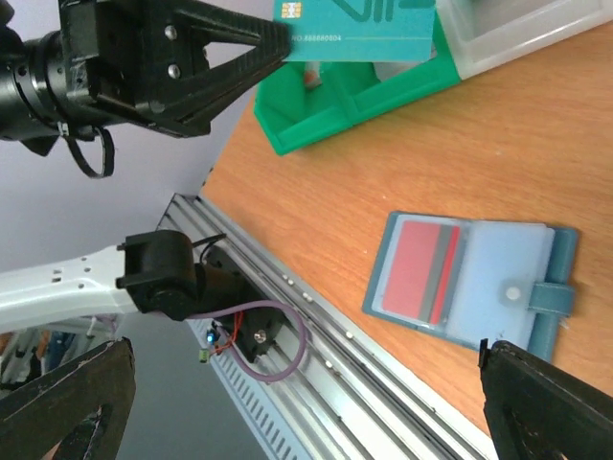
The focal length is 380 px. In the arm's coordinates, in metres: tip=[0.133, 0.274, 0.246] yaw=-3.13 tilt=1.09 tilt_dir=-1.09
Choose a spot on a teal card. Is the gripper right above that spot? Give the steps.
Teal card: at (367, 31)
Going straight down, the gripper lands at: (536, 394)
Gap right in the picture ≈ 0.004 m
Gap up in the picture ≈ 0.167 m
Picture right, in the arm's axes = (cos(yaw), sin(yaw)) = (cos(-3.13), sin(-3.13)) = (-1.000, -0.012)
Picture up, in the arm's axes = (-sin(yaw), cos(yaw)) = (0.012, -1.000)
Move = gap right × picture right + gap up × picture up = 0.004 × (-1.000, -0.012) + 0.167 × (0.012, -1.000) = (-0.002, -0.167) m
New position = tip + move = (0.133, 0.274) + (-0.002, -0.167) = (0.131, 0.107) m
Length of the move = √((-0.002)² + (-0.167)²) = 0.167 m
Lined up (within 0.02 m)? 0.167 ≥ 0.02, so no
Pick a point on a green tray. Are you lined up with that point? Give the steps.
Green tray: at (330, 110)
Going straight down, the gripper lands at: (536, 394)
Gap right in the picture ≈ -0.126 m
Gap up in the picture ≈ 0.294 m
Picture right, in the arm's axes = (cos(yaw), sin(yaw)) = (cos(-3.13), sin(-3.13)) = (-1.000, -0.012)
Picture up, in the arm's axes = (-sin(yaw), cos(yaw)) = (0.012, -1.000)
Move = gap right × picture right + gap up × picture up = -0.126 × (-1.000, -0.012) + 0.294 × (0.012, -1.000) = (0.130, -0.292) m
New position = tip + move = (0.133, 0.274) + (0.130, -0.292) = (0.263, -0.018) m
Length of the move = √(0.130² + (-0.292)²) = 0.320 m
Lined up (within 0.02 m)? 0.320 ≥ 0.02, so no
